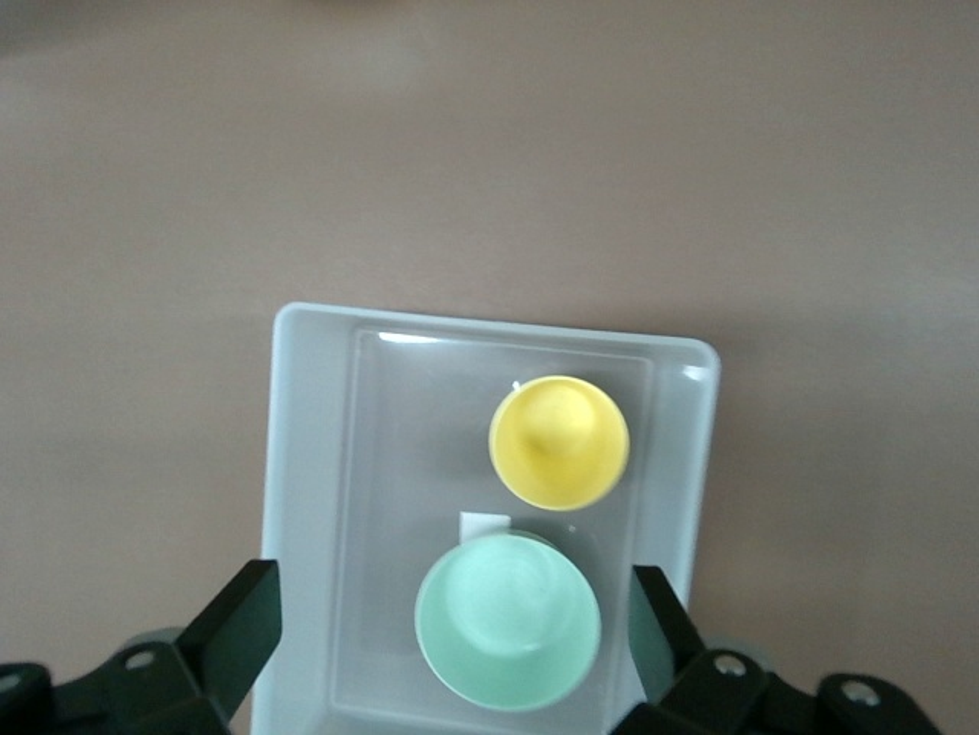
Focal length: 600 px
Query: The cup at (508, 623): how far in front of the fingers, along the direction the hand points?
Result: 25.7 centimeters
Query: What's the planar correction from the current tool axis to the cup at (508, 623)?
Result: 2.0 centimeters right, 14.4 centimeters down
